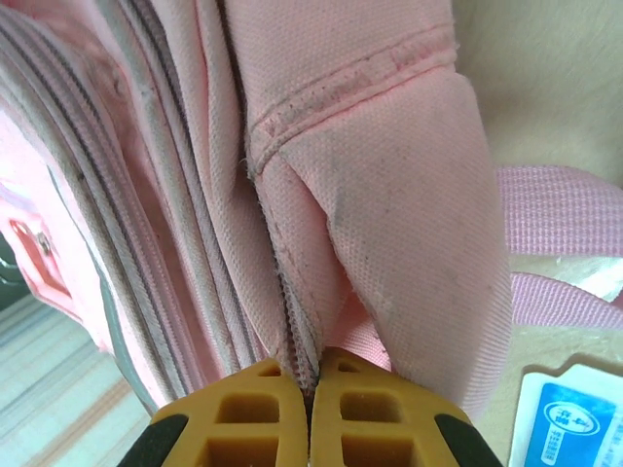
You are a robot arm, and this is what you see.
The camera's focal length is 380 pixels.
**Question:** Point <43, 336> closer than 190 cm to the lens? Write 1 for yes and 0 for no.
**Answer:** 1

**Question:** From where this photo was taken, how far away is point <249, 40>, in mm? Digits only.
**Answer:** 65

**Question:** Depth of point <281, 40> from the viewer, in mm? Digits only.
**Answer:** 62

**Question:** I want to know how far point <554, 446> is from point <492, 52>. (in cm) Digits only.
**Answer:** 19.3

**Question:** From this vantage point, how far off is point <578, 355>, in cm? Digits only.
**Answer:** 16.0

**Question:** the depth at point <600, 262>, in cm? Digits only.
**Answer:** 13.3

